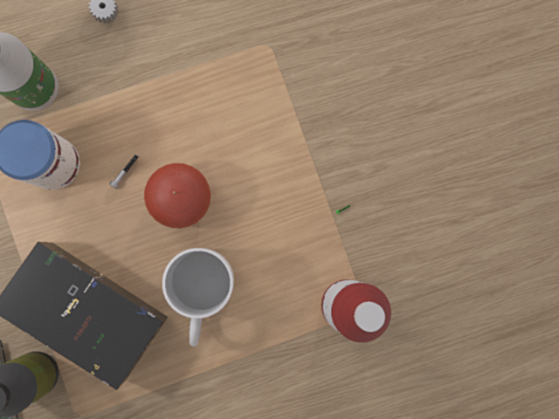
Could you estimate how far the mug at <197, 285> is from the camera? Use millimeters. Just the number.
=> 888
How far from the bolt at <123, 173> is the spot at <284, 197>? Use millimeters. Just the number.
=> 203
Depth of the bolt at <123, 173> from the viewer? Use millimeters. Just the number.
=> 886
between the spot at <305, 340> and the can at <35, 155> which is further from camera
=> spot at <305, 340>
Depth of the bottle at <356, 310> from the viewer? Use millimeters. Just the number.
=> 733
Distance from the bottle at <356, 310> to the can at <35, 155>? Use millimeters. Just the number.
=> 381
Check: the spot at <117, 328> nearer than 500mm to camera? Yes or no?
=> no
